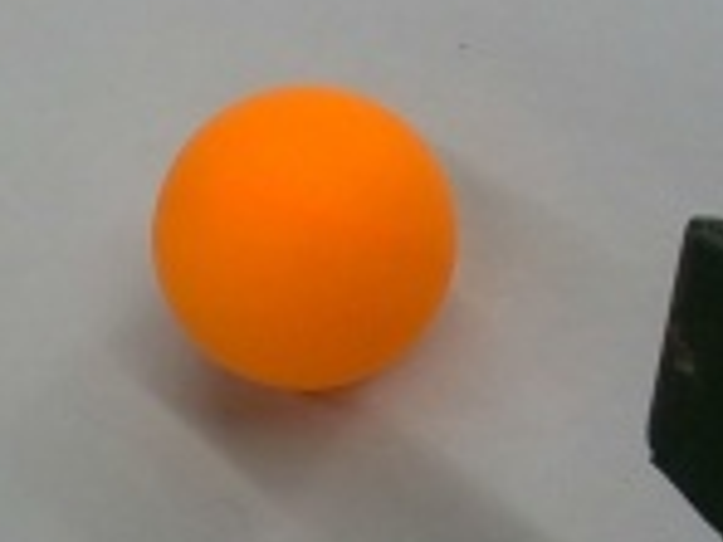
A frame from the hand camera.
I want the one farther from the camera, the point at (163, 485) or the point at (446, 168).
point at (446, 168)
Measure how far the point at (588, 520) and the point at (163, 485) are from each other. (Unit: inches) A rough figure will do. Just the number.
2
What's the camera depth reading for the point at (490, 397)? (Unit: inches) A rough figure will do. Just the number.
6
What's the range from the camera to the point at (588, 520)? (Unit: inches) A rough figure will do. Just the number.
5
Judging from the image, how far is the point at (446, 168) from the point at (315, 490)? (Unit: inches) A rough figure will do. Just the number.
2
